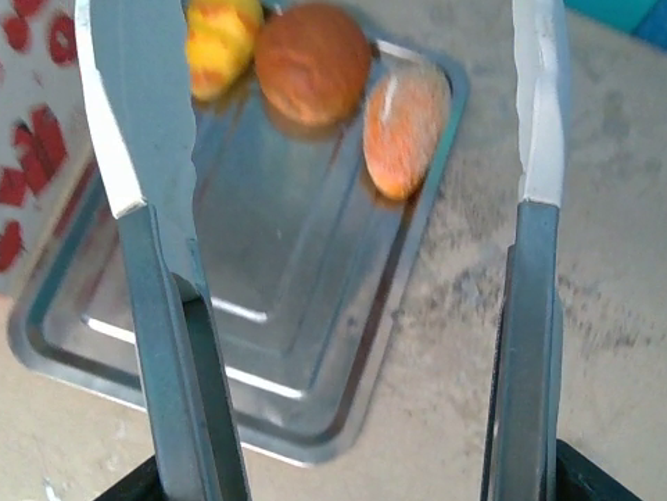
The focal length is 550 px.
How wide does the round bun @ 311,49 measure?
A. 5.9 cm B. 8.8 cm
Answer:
B
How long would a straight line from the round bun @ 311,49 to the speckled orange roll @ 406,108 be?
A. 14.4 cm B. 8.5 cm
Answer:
B
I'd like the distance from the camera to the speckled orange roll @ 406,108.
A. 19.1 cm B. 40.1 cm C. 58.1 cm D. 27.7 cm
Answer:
B
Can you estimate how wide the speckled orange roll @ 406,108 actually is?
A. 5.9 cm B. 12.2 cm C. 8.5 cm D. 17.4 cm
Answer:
A
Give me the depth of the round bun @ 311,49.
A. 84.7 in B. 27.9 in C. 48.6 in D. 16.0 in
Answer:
D
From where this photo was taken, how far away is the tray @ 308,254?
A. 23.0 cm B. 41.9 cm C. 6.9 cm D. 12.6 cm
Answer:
B
